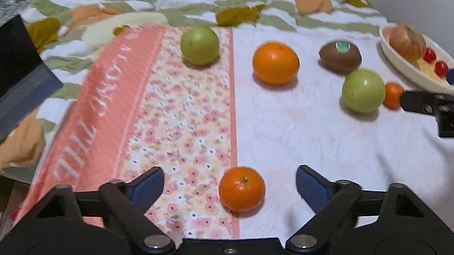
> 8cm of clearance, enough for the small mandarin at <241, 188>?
yes
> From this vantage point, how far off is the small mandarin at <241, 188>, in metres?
0.181
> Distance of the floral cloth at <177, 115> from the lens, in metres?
0.264
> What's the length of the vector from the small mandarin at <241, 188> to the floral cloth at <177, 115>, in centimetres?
11.8
